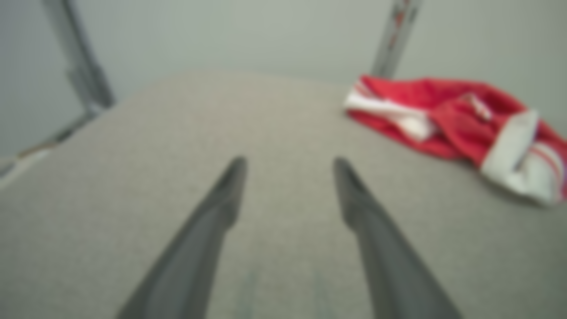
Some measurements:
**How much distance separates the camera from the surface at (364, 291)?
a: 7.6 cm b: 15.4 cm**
b

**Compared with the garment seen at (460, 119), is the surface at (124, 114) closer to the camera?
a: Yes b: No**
b

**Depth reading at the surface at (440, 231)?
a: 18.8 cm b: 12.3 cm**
a

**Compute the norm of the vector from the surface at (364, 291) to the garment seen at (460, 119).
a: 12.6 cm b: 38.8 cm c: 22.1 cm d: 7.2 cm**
c

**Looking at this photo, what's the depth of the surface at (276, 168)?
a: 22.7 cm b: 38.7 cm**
a

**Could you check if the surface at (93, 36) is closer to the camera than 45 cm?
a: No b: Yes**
a

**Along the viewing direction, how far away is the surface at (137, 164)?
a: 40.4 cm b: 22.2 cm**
b

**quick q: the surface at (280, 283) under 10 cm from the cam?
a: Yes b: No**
b

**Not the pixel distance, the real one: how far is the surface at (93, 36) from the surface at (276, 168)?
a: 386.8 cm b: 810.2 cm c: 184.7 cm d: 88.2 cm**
d

